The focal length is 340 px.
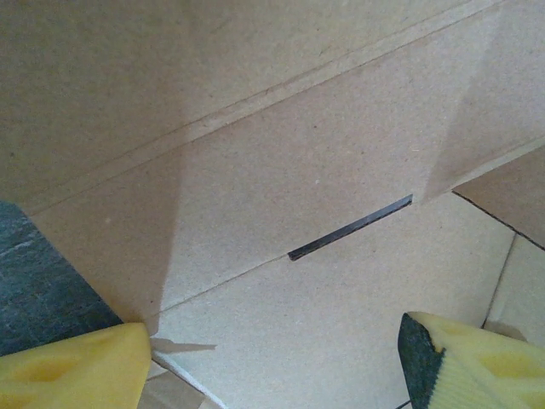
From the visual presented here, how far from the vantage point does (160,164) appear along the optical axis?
8.4 centimetres

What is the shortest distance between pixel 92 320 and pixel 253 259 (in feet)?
0.204

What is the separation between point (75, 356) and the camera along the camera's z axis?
7.3 cm

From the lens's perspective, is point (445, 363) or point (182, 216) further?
point (182, 216)

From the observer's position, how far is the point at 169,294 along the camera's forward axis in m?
0.105

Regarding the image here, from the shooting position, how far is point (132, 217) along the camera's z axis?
0.089 metres

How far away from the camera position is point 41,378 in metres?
0.072

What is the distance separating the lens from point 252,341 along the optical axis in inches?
5.19

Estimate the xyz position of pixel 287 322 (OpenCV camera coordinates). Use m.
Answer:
(0.008, 0.047, 0.133)

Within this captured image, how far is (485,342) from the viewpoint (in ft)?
0.235

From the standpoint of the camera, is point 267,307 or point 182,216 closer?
point 182,216

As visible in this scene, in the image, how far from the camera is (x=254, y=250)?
0.108 m

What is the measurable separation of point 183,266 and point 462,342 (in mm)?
75

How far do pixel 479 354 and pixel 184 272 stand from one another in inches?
3.07

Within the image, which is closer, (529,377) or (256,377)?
(529,377)

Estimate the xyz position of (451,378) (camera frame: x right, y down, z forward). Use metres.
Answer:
(0.037, 0.035, 0.067)

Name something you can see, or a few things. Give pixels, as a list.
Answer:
- brown corrugated cardboard [255,196]
